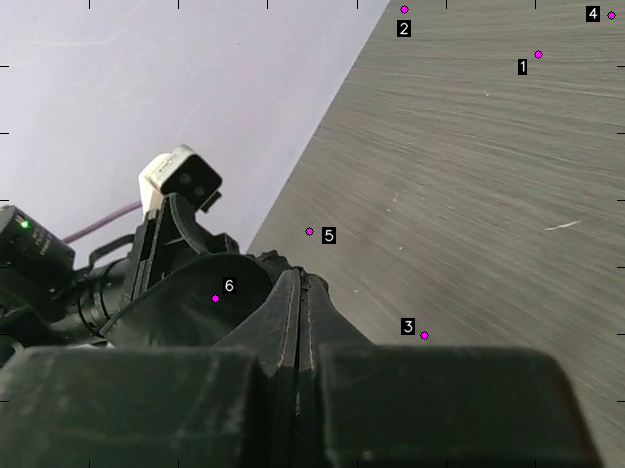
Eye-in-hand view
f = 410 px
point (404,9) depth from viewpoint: 594 millimeters
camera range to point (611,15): 359 millimeters
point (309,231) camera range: 577 millimeters
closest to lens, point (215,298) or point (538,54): Point (215,298)
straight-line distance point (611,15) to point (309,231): 394 millimeters
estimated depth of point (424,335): 385 millimeters
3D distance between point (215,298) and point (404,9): 556 millimeters
